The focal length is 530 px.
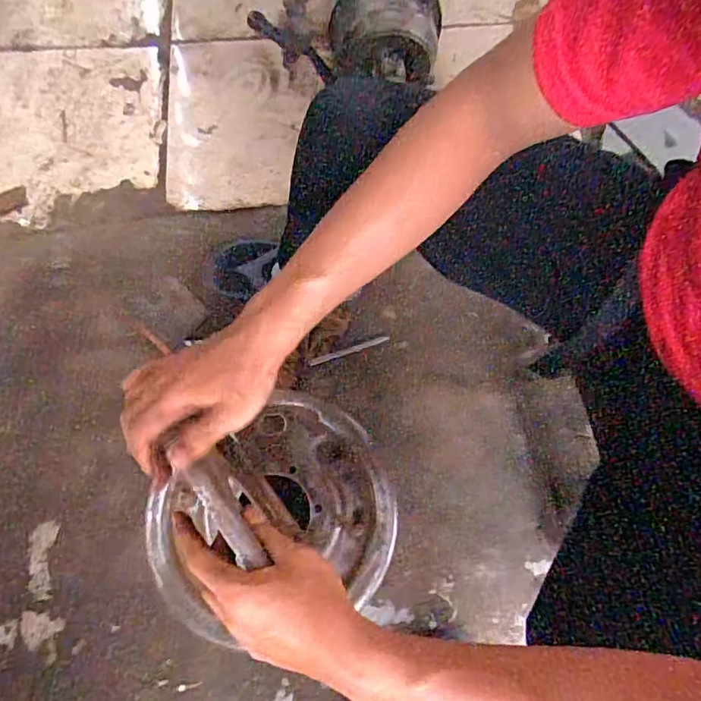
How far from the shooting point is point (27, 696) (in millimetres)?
729

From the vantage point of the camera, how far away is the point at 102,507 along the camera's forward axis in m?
0.800

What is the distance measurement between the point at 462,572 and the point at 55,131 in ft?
3.543

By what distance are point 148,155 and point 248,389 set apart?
0.800 m

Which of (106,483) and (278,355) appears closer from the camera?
(278,355)

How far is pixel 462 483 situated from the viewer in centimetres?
82.6

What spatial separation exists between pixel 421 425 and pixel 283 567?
1.721 ft

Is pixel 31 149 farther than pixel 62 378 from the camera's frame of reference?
Yes

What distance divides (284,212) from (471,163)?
606 mm

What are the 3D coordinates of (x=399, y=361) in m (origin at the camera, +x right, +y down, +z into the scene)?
(0.082, 0.018, 0.884)

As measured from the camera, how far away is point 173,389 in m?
0.396

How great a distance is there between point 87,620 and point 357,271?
69.4 centimetres

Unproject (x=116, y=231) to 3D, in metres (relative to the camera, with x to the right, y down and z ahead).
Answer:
(-0.412, -0.209, 0.927)

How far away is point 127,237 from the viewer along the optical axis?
0.915 m

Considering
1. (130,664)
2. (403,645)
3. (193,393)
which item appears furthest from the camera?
(130,664)

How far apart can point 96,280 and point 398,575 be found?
69.0cm

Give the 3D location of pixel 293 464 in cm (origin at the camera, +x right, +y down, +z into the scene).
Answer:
(-7.3, 14.6, 67.2)

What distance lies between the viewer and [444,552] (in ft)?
2.613

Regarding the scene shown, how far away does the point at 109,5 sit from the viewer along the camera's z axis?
1.124m

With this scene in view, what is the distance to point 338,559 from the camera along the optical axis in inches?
25.19

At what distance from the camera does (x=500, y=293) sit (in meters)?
0.564

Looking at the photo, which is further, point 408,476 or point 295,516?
point 408,476

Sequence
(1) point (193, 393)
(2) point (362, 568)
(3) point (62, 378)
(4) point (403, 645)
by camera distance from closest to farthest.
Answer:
(4) point (403, 645)
(1) point (193, 393)
(2) point (362, 568)
(3) point (62, 378)
